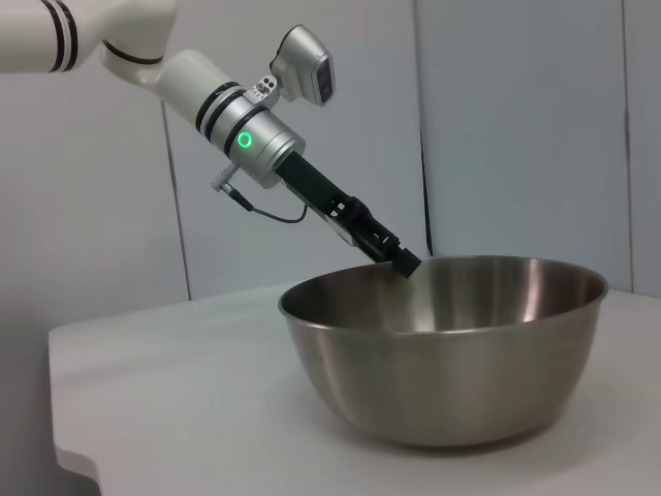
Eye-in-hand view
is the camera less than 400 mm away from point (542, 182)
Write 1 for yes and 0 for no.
0
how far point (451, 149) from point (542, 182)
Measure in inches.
It comes to 7.9 in.
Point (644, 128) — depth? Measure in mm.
668 mm.
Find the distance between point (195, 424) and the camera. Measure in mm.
467 mm, roughly.
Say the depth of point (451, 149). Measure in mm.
Estimated at 983 mm.
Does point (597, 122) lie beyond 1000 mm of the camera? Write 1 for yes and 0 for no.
0
